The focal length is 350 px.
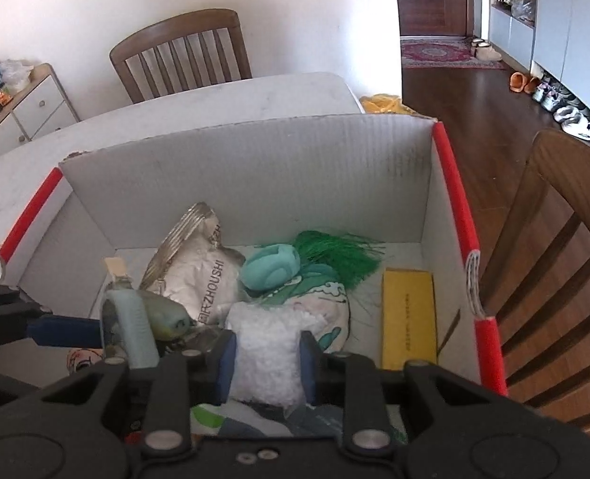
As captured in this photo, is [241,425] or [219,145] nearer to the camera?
[241,425]

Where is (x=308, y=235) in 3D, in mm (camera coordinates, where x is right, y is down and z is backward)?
(10, -3, -259)

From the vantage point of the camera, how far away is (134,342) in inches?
6.21

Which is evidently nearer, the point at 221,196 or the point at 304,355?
the point at 304,355

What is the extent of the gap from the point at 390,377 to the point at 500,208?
4.596 ft

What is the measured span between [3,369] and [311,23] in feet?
3.940

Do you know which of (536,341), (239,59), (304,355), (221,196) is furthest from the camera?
(239,59)

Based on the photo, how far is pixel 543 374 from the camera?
2.505 ft

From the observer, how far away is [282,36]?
1.046 metres

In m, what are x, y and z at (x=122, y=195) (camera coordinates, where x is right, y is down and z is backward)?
(-0.134, -0.036, -0.251)

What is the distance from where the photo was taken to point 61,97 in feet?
3.538

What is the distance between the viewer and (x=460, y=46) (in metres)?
2.219

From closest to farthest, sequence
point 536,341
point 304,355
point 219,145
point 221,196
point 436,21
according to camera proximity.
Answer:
1. point 304,355
2. point 219,145
3. point 221,196
4. point 536,341
5. point 436,21

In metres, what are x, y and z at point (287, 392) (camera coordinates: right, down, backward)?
(-0.002, 0.063, -0.135)

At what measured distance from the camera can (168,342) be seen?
17.4 cm

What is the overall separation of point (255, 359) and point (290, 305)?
0.031m

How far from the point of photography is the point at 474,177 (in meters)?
1.354

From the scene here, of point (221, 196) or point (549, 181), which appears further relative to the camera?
point (549, 181)

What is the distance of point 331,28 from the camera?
40.40 inches

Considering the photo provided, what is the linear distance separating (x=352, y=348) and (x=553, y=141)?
326 millimetres

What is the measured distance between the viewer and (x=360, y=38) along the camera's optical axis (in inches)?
41.54

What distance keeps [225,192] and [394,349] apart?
0.152 metres

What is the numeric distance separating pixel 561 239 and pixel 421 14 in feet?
8.799
